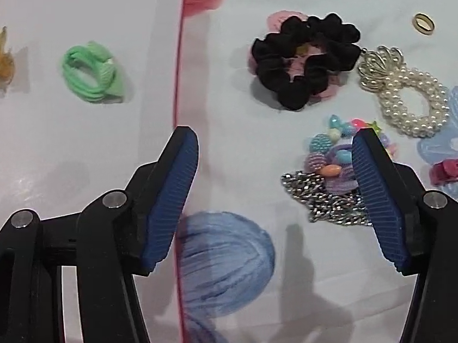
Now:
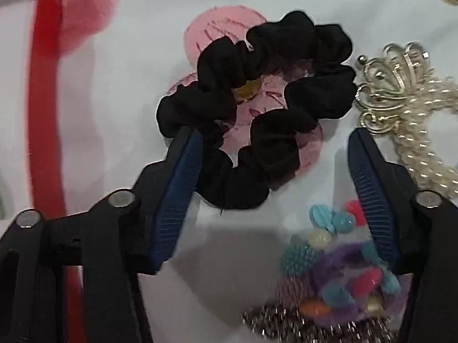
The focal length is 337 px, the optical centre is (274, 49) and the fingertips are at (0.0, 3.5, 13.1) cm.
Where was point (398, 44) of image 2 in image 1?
[386, 47]
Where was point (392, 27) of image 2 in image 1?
[383, 37]
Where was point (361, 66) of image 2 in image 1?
[363, 53]
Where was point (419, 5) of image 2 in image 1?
[401, 29]
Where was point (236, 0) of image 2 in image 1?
[298, 8]
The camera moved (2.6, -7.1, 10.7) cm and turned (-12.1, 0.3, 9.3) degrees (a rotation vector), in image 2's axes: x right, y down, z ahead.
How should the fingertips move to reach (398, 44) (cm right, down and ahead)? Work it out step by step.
Same point in image 1: (386, 47)
Lens distortion: small
With the camera's turn undone = (386, 47) rotated by (12.1, -0.3, -9.3) degrees = (380, -44)
Disparity in y = -44 - 44 = -88 px
Pixels from centre = -44 - 49 = -93 px
Depth = (focal length · move down - pixels from centre · move ahead) / disparity = (337 · (-7.1) - (-93) · 10.7) / (-88) = (-2392.7 - (-995.1)) / (-88) = -1397.6 / (-88) = 15.9 cm
Right of the camera ≈ 6.2 cm
Down from the camera ≈ -0.3 cm
Offset = (right, down, depth) - fingertips = (6.2, -0.3, 15.9) - (0.0, 3.5, 13.1) = (6.2, -3.8, 2.8) cm
Between the fingers? no
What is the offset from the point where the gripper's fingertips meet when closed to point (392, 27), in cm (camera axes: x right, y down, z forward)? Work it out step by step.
Same point in image 1: (383, 37)
Lens distortion: small
With the camera's turn undone = (383, 37) rotated by (12.1, -0.3, -9.3) degrees = (376, -54)
Disparity in y = -54 - 27 = -81 px
Pixels from centre = -54 - 49 = -103 px
Depth = (focal length · move down - pixels from centre · move ahead) / disparity = (337 · (-7.1) - (-103) · 10.7) / (-81) = (-2392.7 - (-1102.1)) / (-81) = -1290.6 / (-81) = 15.9 cm
Right of the camera ≈ 5.8 cm
Down from the camera ≈ -1.1 cm
Offset = (right, down, depth) - fingertips = (5.8, -1.1, 15.9) - (0.0, 3.5, 13.1) = (5.8, -4.6, 2.8) cm
Between the fingers? no
